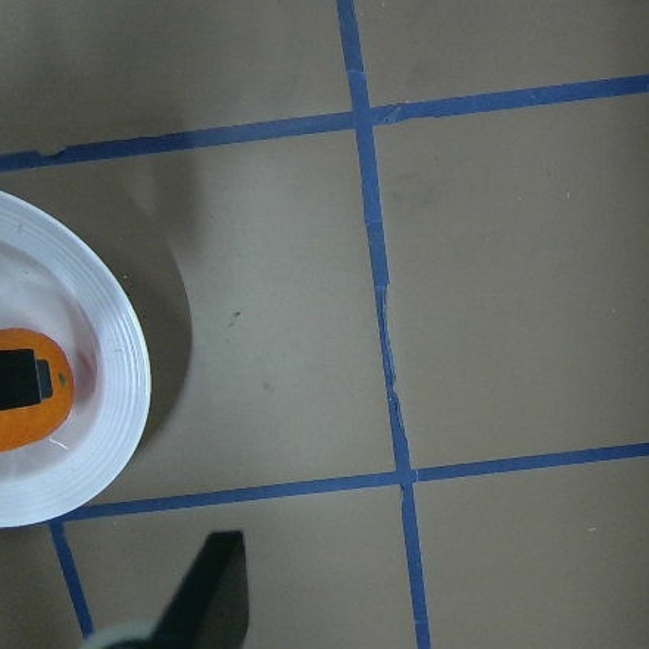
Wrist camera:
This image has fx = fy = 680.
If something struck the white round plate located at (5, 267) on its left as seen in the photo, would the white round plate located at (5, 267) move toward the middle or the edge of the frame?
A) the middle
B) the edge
A
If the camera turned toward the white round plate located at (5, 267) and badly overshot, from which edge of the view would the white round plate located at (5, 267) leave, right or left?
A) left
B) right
B
